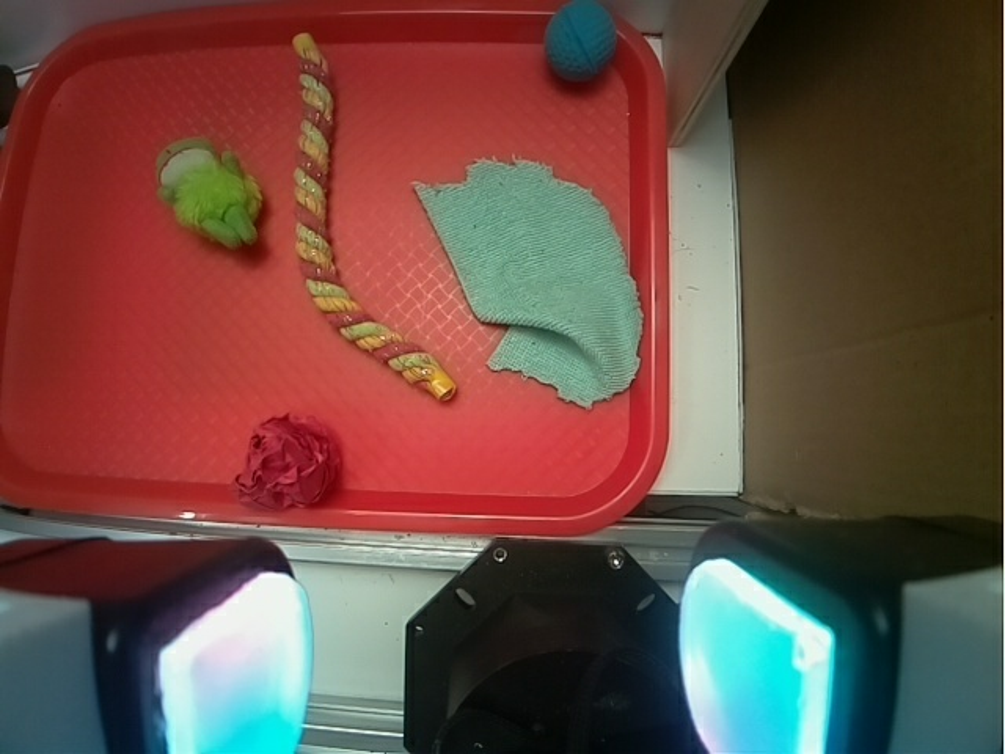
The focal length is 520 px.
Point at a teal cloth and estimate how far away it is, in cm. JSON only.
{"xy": [550, 277], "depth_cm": 28.6}
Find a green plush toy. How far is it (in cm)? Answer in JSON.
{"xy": [211, 192], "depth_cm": 26.7}
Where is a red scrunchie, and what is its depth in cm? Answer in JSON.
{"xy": [288, 464], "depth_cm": 25.2}
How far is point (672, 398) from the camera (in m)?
0.29
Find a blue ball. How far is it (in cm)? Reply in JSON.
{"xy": [580, 38], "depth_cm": 27.5}
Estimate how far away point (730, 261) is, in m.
0.29
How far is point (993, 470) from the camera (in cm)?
13.6
